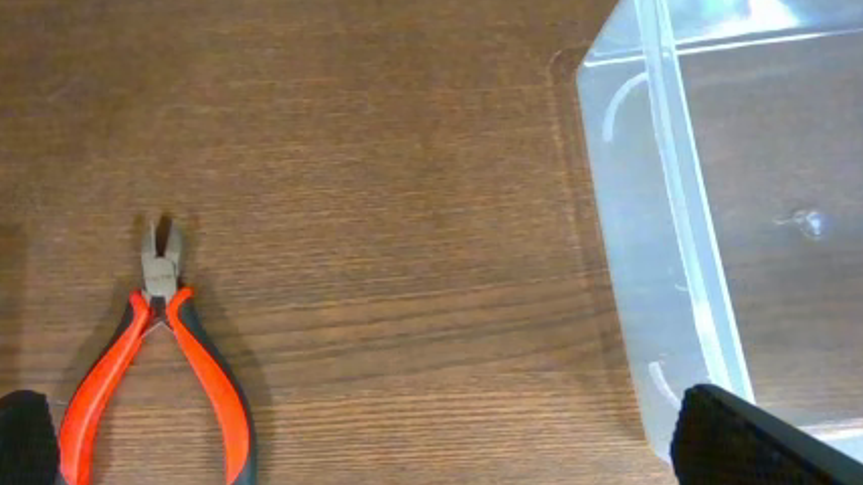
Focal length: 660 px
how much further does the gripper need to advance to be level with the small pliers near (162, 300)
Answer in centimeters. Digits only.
14.2
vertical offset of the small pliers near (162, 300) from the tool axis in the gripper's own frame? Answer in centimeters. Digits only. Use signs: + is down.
8.0
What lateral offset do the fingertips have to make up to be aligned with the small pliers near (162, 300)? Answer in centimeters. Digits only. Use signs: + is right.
-8.2
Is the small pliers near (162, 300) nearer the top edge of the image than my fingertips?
yes
